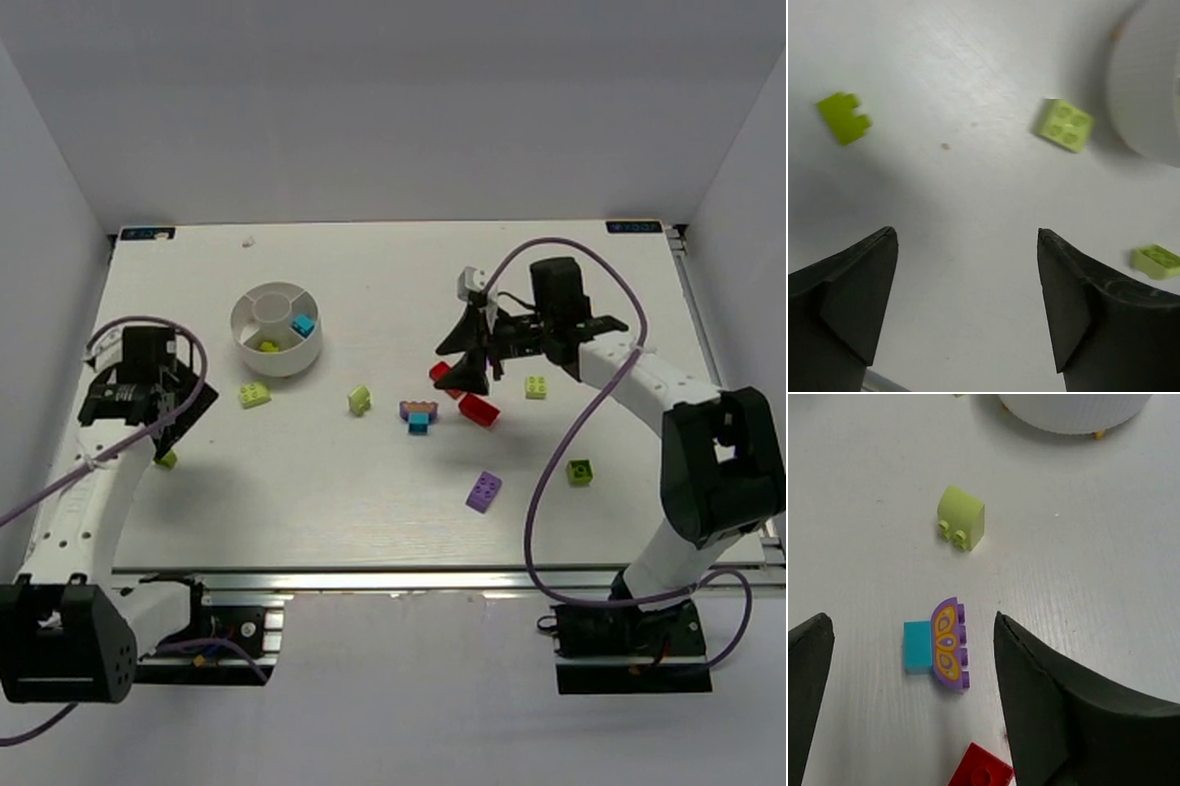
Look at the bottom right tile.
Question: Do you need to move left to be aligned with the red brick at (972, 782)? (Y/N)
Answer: N

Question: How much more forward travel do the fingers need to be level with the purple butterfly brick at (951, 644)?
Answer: ~5.5 centimeters

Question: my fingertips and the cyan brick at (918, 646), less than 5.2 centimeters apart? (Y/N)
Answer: N

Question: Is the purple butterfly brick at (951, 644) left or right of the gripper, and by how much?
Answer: right by 2.1 centimeters

